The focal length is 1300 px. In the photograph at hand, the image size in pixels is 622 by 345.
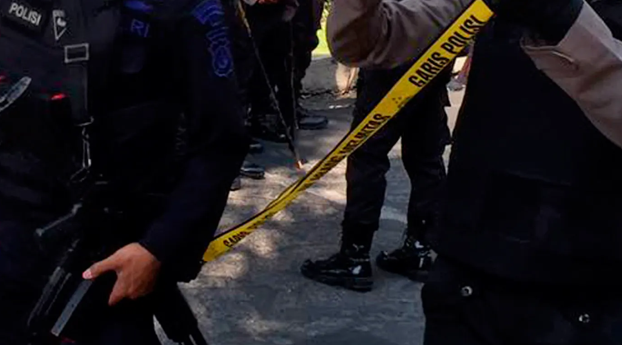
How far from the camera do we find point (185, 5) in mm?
2829

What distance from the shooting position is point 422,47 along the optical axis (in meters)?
3.06

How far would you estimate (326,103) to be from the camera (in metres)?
9.59

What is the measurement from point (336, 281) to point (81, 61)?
3.11 metres

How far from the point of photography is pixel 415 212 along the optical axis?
5901 millimetres

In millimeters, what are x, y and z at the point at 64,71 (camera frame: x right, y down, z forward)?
(-530, -216, 2764)

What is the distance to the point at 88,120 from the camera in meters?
2.78

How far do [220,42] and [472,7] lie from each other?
0.55 metres

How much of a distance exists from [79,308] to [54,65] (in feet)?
1.73

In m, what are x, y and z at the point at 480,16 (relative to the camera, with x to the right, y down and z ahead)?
(0.35, -0.33, 2.80)

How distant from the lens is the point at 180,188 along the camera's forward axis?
2.87 meters

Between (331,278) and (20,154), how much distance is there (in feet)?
9.88

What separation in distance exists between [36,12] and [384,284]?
3276 mm

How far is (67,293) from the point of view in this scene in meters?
2.79

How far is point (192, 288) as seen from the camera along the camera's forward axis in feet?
18.3

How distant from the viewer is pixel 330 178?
7.59 meters

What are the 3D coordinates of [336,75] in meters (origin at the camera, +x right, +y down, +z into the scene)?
(0.19, -0.74, 9.91)
